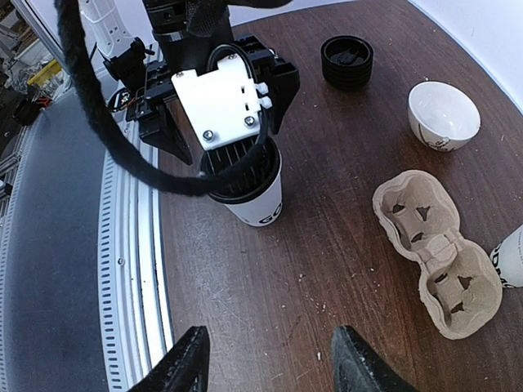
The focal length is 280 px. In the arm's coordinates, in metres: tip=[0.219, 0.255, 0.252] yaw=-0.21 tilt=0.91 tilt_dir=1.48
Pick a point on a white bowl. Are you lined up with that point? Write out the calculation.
White bowl: at (444, 116)
Spot straight below the gripper: (300, 333)
Gap right in the image ≈ 0.256 m
Gap up in the image ≈ 0.287 m
Image right, in the arm's axes = (cos(yaw), sin(yaw)) = (cos(-0.21), sin(-0.21)) = (0.978, -0.208)
Image up, in the arm's axes = (-sin(yaw), cos(yaw)) = (0.208, 0.978)
Move = gap right × image right + gap up × image up = 0.256 × (0.978, -0.208) + 0.287 × (0.208, 0.978) = (0.310, 0.227) m
Goal = tip + move = (0.219, 0.255) + (0.310, 0.227) = (0.529, 0.482) m
Length of the move = √(0.310² + 0.227²) = 0.384 m
Lined up (within 0.02 m)? 0.384 ≥ 0.02, so no
